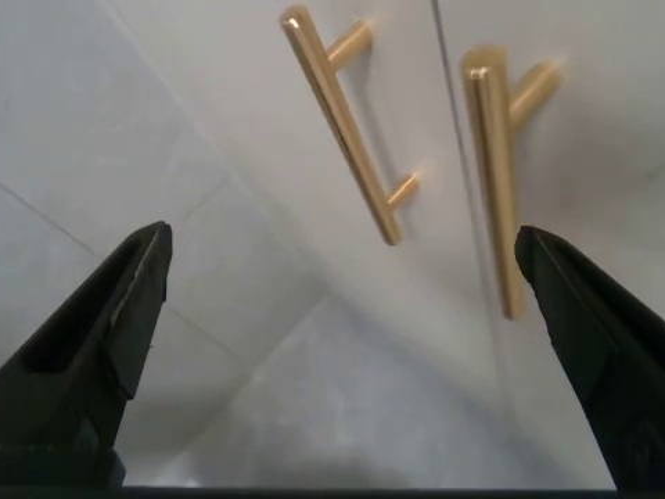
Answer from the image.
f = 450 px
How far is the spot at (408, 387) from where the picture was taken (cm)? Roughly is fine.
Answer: 83 centimeters.
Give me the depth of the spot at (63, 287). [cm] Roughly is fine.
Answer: 61 centimeters.
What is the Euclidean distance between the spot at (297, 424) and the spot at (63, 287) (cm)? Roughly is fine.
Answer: 49 centimeters.
